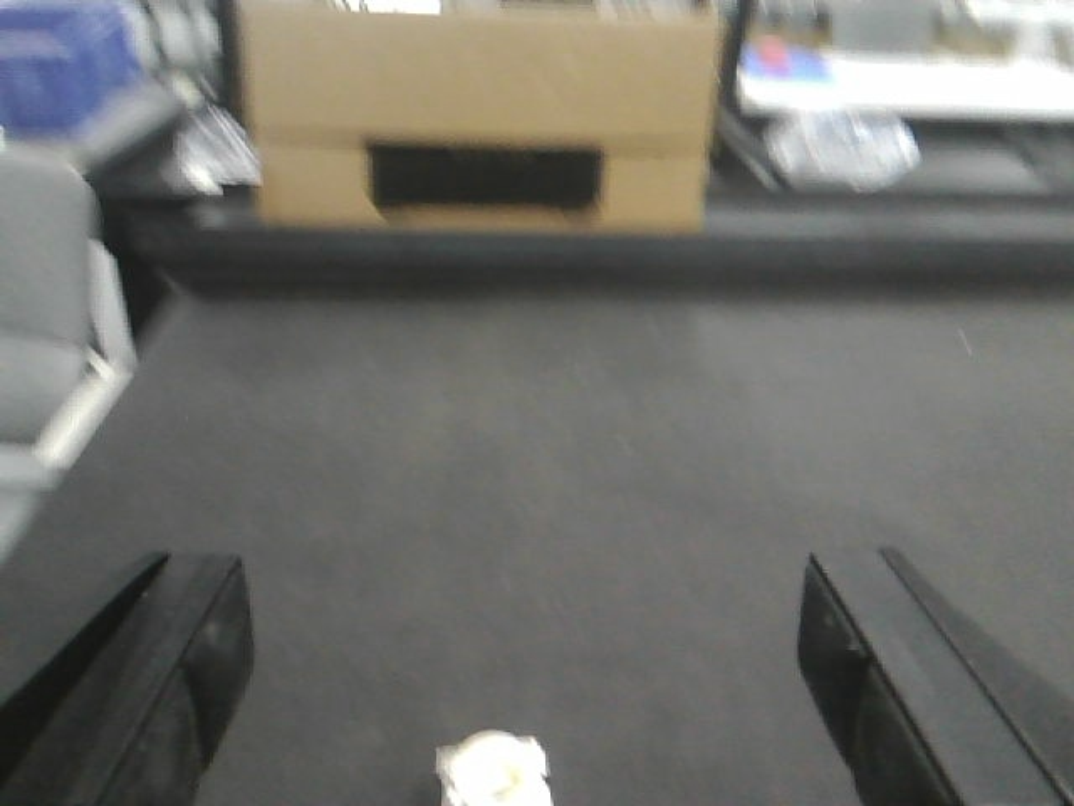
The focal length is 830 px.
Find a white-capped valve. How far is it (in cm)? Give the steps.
Position in the image: (494, 769)
Edges: (435, 767), (547, 767)
Size in the image = 547 − 435 = 112 px
True size ≈ 5.0 cm
Distance = focal length × true size ÷ size in the image = 830 × 5.0 ÷ 112 = 37.1 cm
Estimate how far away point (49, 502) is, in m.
0.601
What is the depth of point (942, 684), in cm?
7.9
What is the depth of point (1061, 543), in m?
0.595
